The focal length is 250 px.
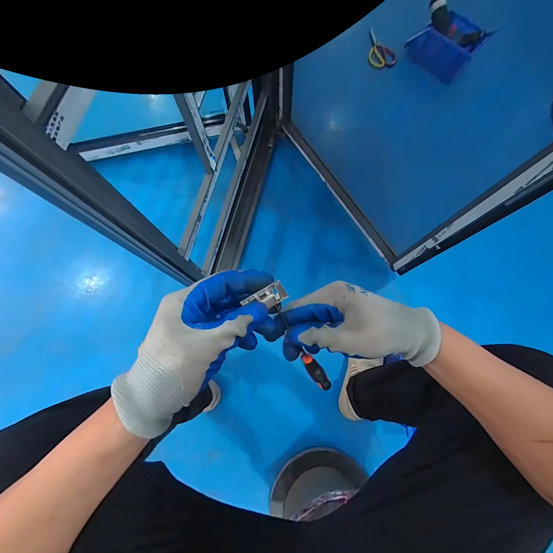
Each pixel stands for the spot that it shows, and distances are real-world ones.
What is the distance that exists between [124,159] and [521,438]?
110.2 cm

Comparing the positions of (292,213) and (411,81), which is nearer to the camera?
(292,213)

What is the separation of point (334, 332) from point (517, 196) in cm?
36.0

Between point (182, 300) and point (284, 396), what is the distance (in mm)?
610

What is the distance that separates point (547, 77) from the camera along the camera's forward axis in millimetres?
838

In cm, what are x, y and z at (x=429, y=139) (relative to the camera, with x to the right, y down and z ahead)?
(67.5, -60.7, 111.9)

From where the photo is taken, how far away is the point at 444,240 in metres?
0.53

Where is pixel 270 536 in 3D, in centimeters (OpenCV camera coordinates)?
(-0.9, 35.0, 34.0)

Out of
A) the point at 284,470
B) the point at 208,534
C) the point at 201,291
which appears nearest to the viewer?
the point at 201,291

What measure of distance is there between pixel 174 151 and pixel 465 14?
113.4 centimetres

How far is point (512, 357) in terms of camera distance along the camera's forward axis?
33.5 centimetres

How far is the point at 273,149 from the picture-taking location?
0.89 m

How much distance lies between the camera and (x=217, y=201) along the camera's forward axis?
0.86 m

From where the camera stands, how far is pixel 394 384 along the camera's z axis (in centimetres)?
49.3

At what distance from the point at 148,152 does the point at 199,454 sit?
3.053ft

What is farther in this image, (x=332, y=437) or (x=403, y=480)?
(x=332, y=437)

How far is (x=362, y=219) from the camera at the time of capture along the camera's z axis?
0.79 metres

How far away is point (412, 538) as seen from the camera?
304 millimetres

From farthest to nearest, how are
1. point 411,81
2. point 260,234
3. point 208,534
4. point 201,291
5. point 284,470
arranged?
point 411,81
point 260,234
point 284,470
point 208,534
point 201,291

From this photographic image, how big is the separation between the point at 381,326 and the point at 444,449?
0.666ft

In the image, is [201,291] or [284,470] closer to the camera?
[201,291]

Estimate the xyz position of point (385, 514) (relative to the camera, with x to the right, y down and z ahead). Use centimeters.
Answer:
(13.8, 30.2, 32.2)

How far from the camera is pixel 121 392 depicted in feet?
0.62
